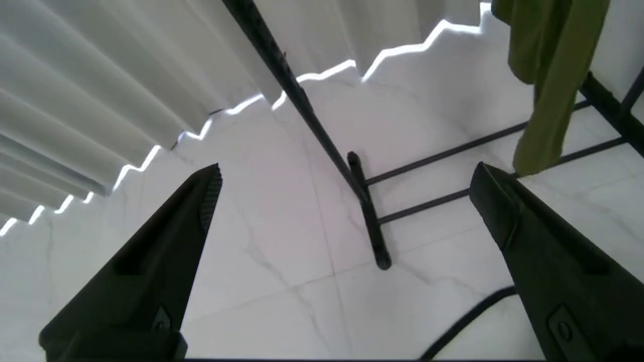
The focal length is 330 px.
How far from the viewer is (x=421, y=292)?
860 millimetres

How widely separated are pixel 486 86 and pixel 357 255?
27.46 inches

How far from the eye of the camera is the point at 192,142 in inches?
57.79

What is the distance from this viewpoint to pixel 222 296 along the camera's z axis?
106.3cm

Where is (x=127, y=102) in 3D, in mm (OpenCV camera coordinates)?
(-734, -302, 1239)

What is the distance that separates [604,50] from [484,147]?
0.50 metres

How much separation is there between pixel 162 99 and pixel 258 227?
62.8cm

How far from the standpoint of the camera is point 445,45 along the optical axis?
122.1 centimetres

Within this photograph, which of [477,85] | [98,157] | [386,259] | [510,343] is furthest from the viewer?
[98,157]

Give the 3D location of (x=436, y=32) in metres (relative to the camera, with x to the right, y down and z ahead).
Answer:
(0.454, -0.581, 1.272)

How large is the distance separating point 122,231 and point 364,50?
1244mm

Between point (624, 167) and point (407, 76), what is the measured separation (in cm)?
69.1

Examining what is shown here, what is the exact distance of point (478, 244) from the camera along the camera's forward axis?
864 millimetres

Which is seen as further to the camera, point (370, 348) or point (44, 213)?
point (44, 213)

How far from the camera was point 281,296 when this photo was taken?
0.99 m

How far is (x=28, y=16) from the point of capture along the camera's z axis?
93.7 cm

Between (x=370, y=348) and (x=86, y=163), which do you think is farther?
(x=86, y=163)

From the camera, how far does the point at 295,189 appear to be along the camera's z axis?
1.16 metres

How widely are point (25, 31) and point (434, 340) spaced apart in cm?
143.6

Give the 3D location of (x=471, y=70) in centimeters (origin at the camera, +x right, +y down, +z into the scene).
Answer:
(52.4, -38.2, 112.7)

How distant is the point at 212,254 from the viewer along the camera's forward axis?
1.15 metres

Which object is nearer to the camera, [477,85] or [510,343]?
[510,343]

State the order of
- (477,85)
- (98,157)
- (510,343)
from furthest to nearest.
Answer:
(98,157) > (477,85) > (510,343)
